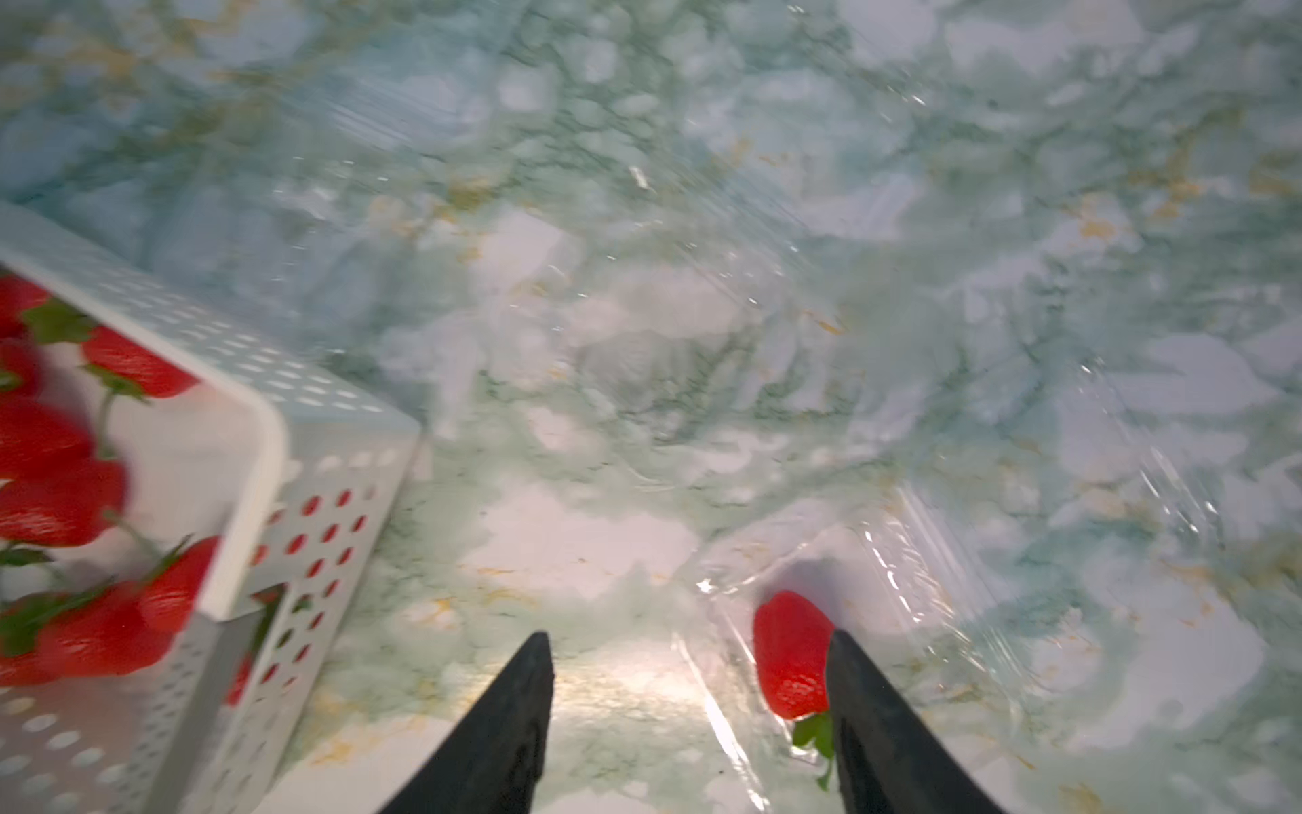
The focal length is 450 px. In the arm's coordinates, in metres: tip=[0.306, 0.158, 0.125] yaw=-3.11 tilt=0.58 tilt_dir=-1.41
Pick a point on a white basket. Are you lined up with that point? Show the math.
White basket: pixel (346, 433)
Where the gripper would land: (694, 548)
Error right in the picture ~ -0.129 m
Error up in the picture ~ 0.046 m
Picture right, in the arm's axes = (cos(yaw), sin(yaw)) = (cos(-3.11), sin(-3.11)) = (-1.000, -0.032)
Picture up, in the arm's axes = (-sin(yaw), cos(yaw)) = (0.032, -1.000)
Move = error right * picture right + error up * picture up = -0.129 * (-1.000, -0.032) + 0.046 * (0.032, -1.000) = (0.130, -0.042) m
New position = tip + move = (0.306, 0.158) + (0.130, -0.042) = (0.436, 0.116) m
Distance to move = sqrt(0.130**2 + (-0.042)**2) = 0.137 m
Lined up (within 0.02 m)? 0.137 >= 0.02, so no
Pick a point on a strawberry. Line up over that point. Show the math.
Strawberry: pixel (169, 595)
Where the gripper would land: (694, 548)
Error right in the picture ~ -0.232 m
Error up in the picture ~ -0.020 m
Picture right, in the arm's axes = (cos(yaw), sin(yaw)) = (cos(-3.11), sin(-3.11)) = (-1.000, -0.032)
Picture up, in the arm's axes = (-sin(yaw), cos(yaw)) = (0.032, -1.000)
Move = error right * picture right + error up * picture up = -0.232 * (-1.000, -0.032) + (-0.020) * (0.032, -1.000) = (0.231, 0.027) m
New position = tip + move = (0.306, 0.158) + (0.231, 0.027) = (0.537, 0.185) m
Distance to move = sqrt(0.231**2 + 0.027**2) = 0.233 m
Lined up before moving (within 0.02 m)? 0.233 >= 0.02, so no
